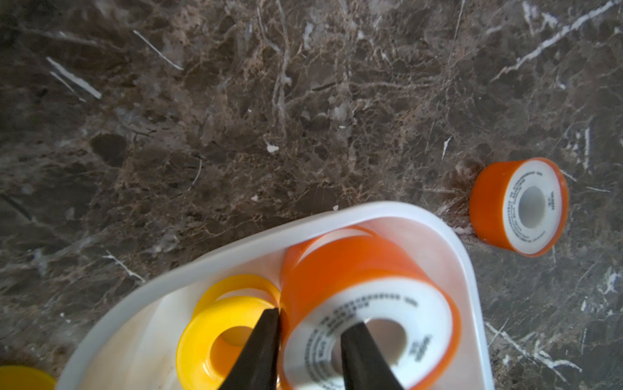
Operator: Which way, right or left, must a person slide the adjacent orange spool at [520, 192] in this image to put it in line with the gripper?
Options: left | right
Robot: left
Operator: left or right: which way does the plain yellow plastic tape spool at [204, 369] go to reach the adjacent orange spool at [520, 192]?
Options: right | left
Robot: right
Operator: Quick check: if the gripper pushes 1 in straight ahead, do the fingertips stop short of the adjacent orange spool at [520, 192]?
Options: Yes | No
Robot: Yes
